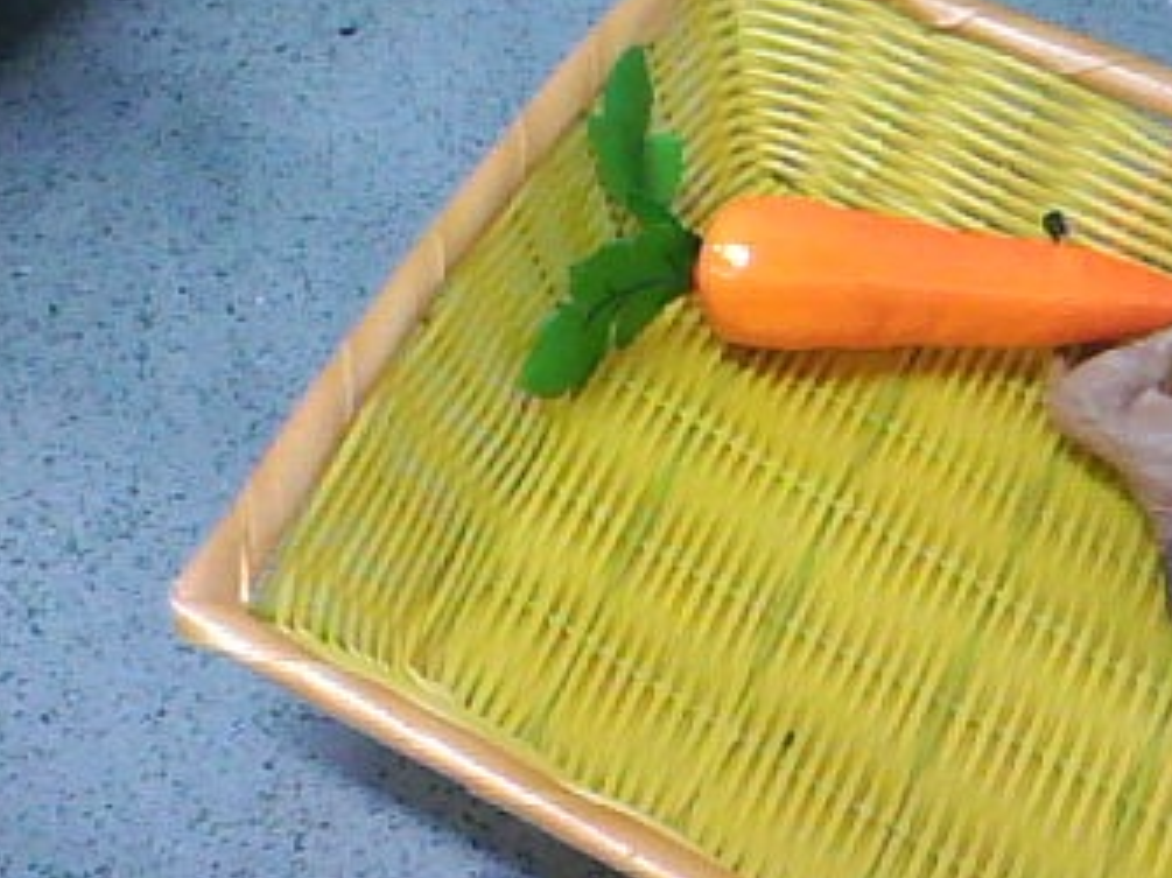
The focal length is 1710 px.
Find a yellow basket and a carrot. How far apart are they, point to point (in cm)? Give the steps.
Yellow basket: pixel (799, 634), depth ≈ 43.4 cm
Carrot: pixel (792, 271), depth ≈ 45.3 cm
Difference across the image ≈ 9.5 cm
Depth difference = 45.3 - 43.4 = 1.9 cm
Total distance = √(difference across the image² + depth difference²) = √(9.5² + 1.9²) = 9.7 cm
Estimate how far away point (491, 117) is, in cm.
54.3
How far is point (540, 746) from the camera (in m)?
0.405
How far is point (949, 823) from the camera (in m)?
0.407
